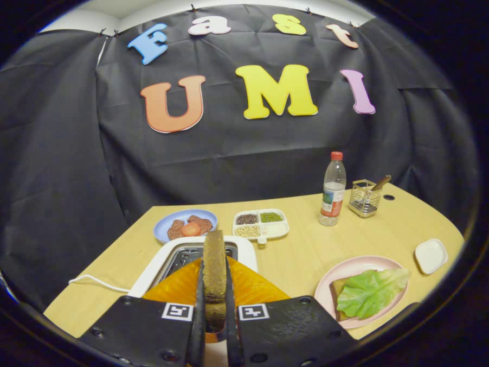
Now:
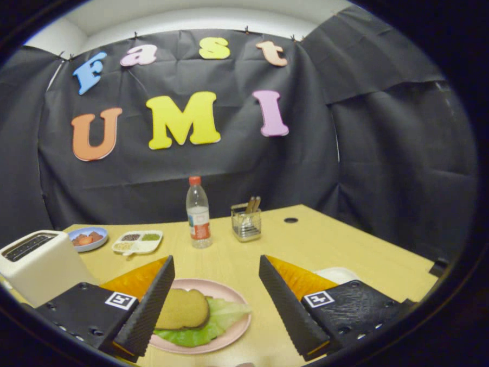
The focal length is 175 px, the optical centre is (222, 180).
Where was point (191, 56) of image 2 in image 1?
[268, 29]
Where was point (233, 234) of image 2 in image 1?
[351, 210]
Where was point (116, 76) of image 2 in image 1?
[187, 45]
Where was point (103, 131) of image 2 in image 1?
[185, 100]
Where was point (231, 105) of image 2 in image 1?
[322, 80]
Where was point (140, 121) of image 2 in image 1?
[230, 89]
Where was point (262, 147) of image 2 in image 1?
[355, 123]
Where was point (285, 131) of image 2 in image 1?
[373, 110]
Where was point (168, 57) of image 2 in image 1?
[244, 28]
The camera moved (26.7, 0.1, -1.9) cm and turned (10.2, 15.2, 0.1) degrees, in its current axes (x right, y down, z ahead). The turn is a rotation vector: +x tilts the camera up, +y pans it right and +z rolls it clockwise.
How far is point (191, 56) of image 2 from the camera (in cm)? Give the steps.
Same point in image 1: (268, 29)
Lens distortion: too large to triangulate
Estimated depth: about 76.0 cm
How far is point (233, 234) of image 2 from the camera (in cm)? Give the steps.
Same point in image 1: (351, 210)
Lens distortion: too large to triangulate
Estimated depth: about 56.3 cm
